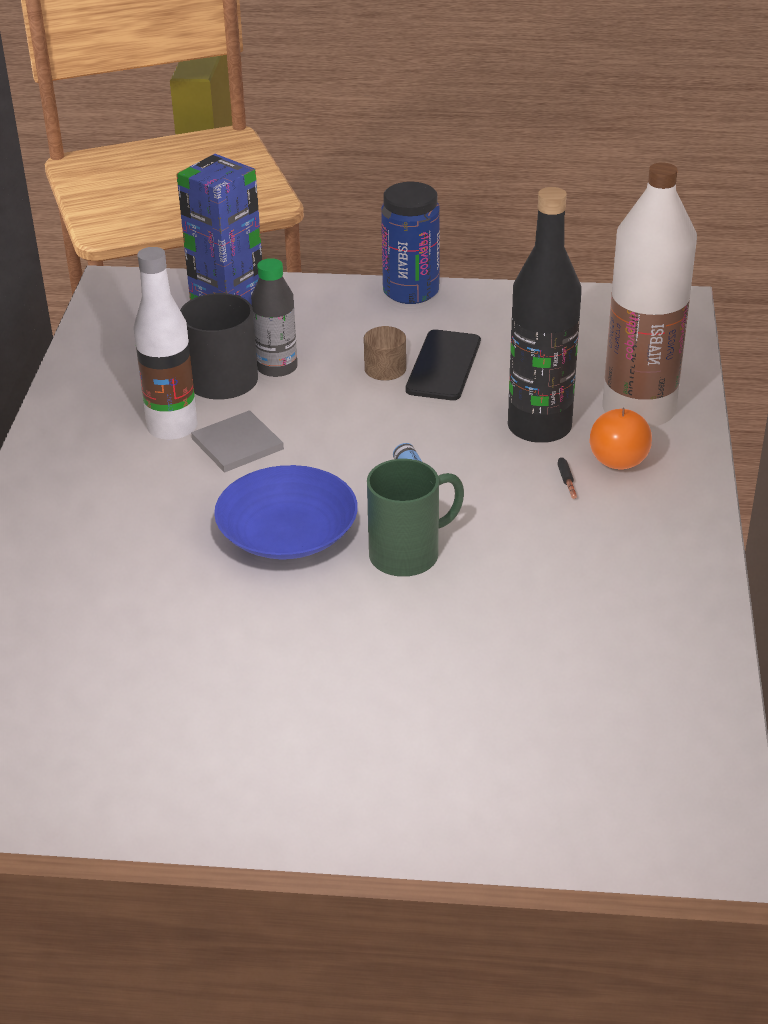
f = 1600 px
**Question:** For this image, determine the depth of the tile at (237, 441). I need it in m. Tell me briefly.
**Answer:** It's roughly 1.85 m from the lens.

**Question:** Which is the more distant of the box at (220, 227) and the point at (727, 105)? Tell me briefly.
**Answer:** the point at (727, 105)

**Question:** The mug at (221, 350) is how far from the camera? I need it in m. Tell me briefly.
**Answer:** Roughly 1.90 m.

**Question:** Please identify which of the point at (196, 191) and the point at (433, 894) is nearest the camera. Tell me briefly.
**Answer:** The point at (433, 894), I think.

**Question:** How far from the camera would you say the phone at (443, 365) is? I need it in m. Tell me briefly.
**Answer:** Looks like 1.97 m.

